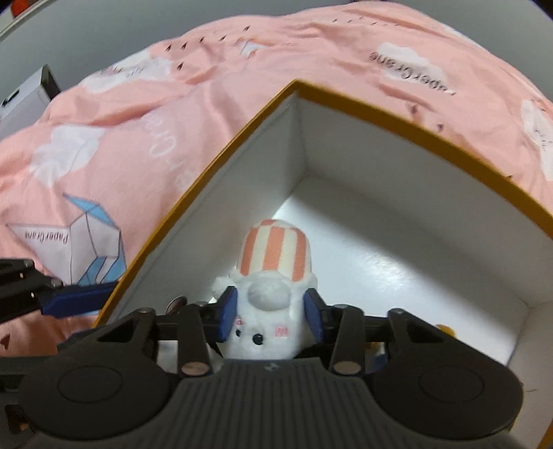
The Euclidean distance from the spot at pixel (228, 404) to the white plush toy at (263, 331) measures 80 mm.
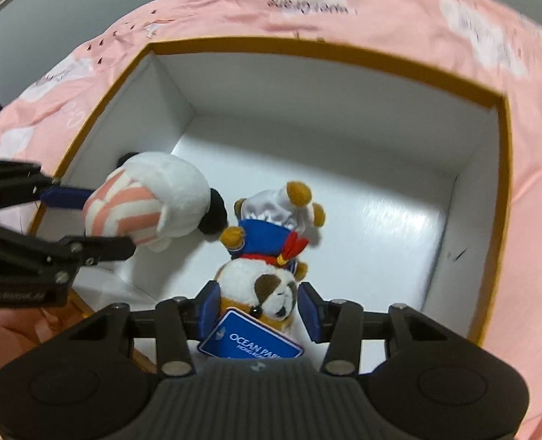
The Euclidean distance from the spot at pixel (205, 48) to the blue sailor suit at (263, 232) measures 161 mm.
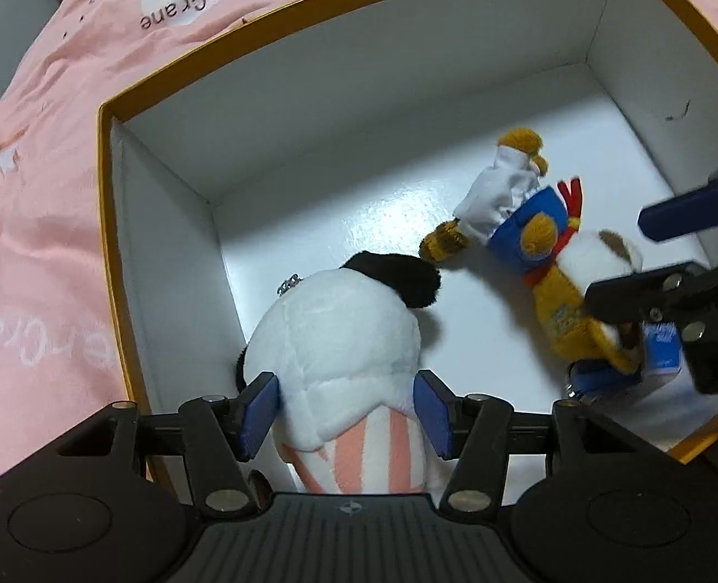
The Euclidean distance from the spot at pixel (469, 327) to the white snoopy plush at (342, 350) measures 98 mm.
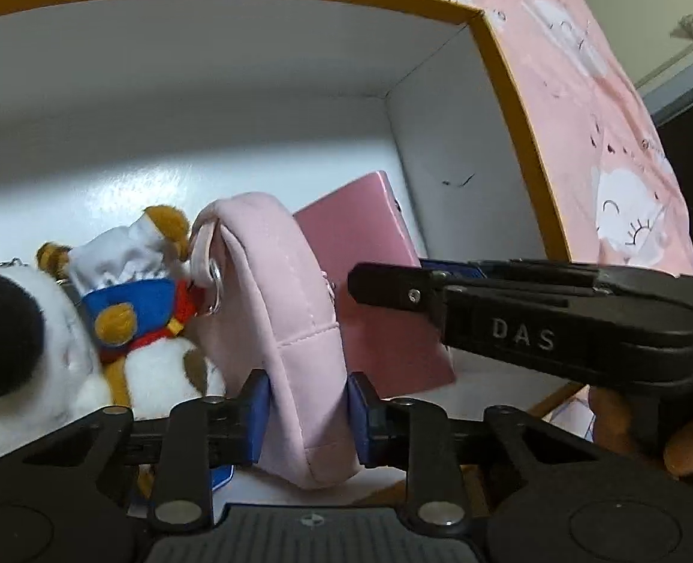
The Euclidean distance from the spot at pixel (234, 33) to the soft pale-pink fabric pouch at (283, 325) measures 150 mm.
